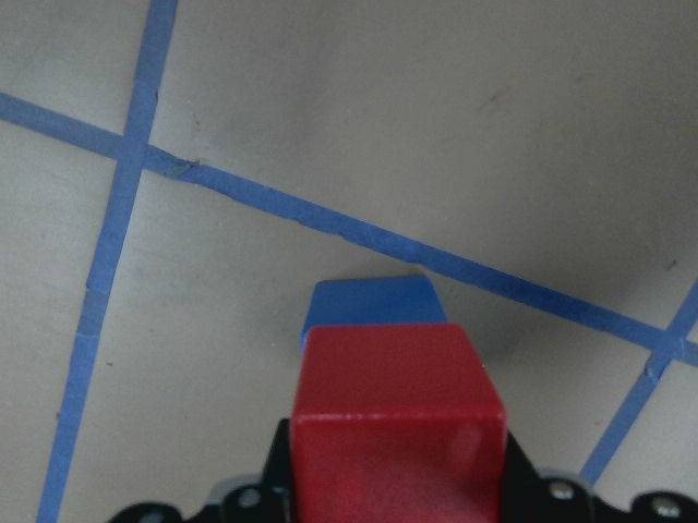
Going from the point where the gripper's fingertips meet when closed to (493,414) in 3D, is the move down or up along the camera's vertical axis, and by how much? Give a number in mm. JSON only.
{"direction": "up", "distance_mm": 23}

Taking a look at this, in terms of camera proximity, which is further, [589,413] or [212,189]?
[589,413]

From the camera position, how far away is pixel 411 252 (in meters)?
0.21

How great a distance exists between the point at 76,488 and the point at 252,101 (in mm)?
204

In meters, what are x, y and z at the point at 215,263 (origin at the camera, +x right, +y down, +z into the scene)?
(-0.056, 0.001, 0.210)

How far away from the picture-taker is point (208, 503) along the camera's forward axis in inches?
4.19

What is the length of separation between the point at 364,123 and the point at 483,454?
0.411ft

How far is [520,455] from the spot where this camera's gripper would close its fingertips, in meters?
0.05

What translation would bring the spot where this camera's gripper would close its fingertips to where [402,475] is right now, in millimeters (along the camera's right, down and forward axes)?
(0, -7, -41)

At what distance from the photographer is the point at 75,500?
0.813 ft

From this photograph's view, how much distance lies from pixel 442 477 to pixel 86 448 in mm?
192

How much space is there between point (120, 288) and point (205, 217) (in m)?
0.05

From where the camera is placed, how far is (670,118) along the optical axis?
19.0 cm

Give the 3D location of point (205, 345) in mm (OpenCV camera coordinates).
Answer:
(-64, 37, 221)

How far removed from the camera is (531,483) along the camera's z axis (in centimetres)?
11.2

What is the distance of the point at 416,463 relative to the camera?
0.388ft

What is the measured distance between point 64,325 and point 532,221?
0.20 meters

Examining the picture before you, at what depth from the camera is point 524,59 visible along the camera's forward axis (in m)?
0.18

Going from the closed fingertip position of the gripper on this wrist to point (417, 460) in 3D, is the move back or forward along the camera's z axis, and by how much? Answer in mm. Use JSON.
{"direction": "back", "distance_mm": 42}

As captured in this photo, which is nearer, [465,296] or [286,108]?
[286,108]

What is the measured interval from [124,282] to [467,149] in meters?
0.15

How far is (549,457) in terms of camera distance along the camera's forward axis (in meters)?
0.23

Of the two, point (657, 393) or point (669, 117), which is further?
point (657, 393)

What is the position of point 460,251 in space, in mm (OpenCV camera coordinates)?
(45, -4, 207)

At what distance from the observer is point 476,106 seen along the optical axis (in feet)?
0.62
